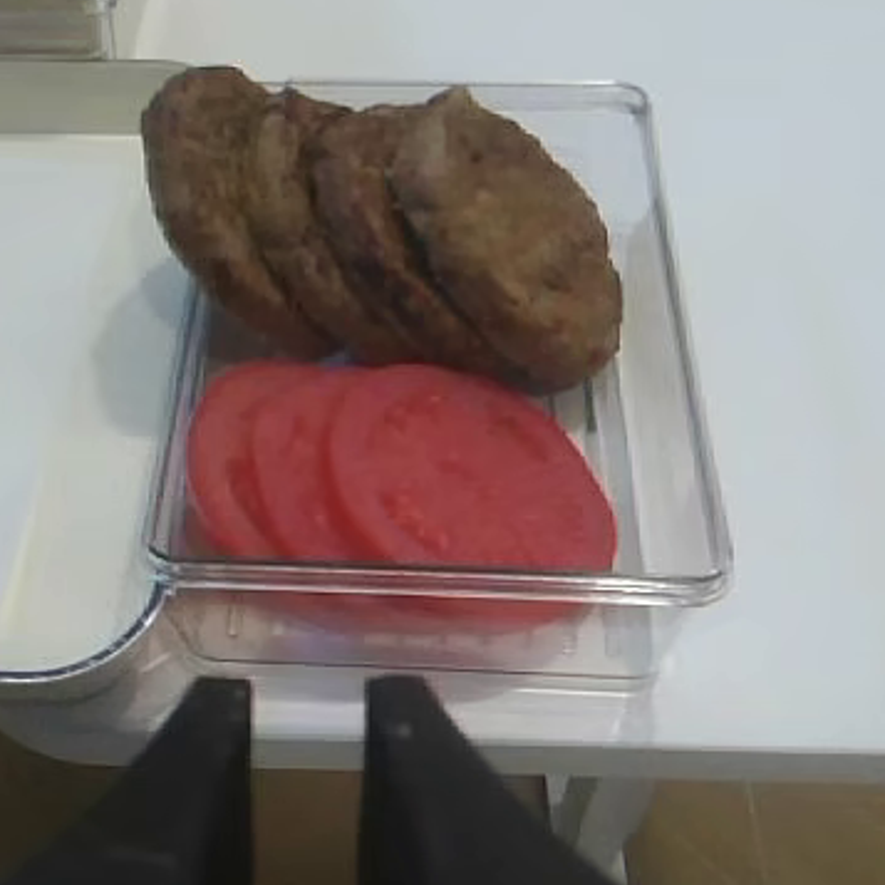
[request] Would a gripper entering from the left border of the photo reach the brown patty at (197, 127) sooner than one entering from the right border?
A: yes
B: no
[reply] A
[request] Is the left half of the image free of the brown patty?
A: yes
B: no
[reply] B
